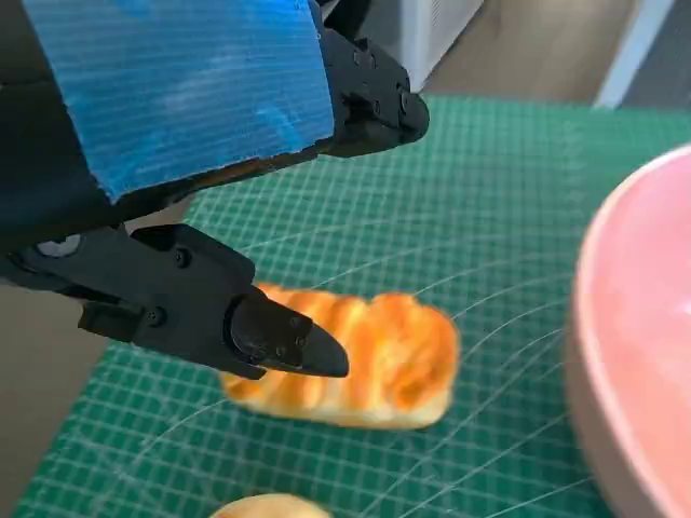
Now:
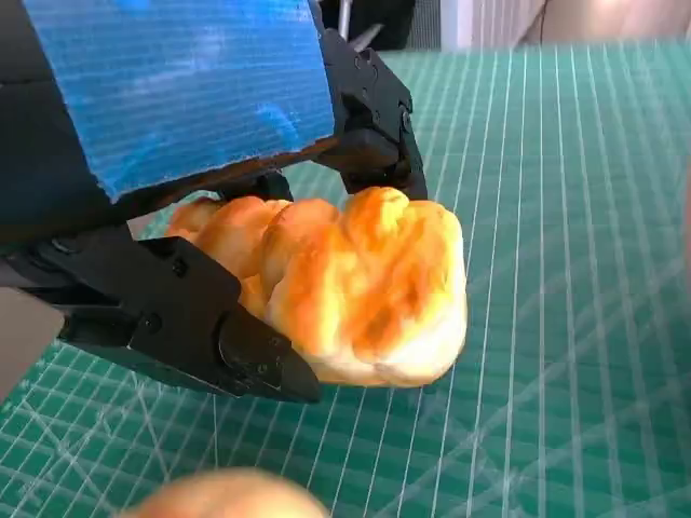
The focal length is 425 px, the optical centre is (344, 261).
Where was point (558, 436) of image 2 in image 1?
[479, 460]
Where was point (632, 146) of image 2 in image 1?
[552, 220]
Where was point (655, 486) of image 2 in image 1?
[534, 490]
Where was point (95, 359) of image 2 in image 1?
[132, 396]
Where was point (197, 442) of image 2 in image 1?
[227, 465]
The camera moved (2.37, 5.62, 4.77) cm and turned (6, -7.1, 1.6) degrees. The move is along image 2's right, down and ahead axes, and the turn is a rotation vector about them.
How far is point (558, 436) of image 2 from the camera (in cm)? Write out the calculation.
Match in image 1: (479, 460)
Lens distortion: small
With the camera's turn undone = (479, 460) rotated by (-6, 7.1, -1.6) degrees = (557, 525)
Disparity in y = 525 − 436 = 89 px
Pixels from centre = 525 − 261 = 264 px
Depth = (focal length × move down − pixels from centre × move ahead) ÷ disparity = (425 × 5.62 − 264 × 4.77) ÷ 89 = (2388.5 − 1259.28) ÷ 89 = 1129.22 ÷ 89 = 12.7 cm
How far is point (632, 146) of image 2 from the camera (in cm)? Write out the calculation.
Match in image 1: (552, 220)
Lens distortion: small
With the camera's turn undone = (552, 220) rotated by (-6, 7.1, -1.6) degrees = (620, 256)
Disparity in y = 256 − 146 = 110 px
Pixels from centre = 256 − 261 = -5 px
Depth = (focal length × move down − pixels from centre × move ahead) ÷ disparity = (425 × 5.62 − (-5) × 4.77) ÷ 110 = (2388.5 − (-23.85)) ÷ 110 = 2412.35 ÷ 110 = 21.9 cm
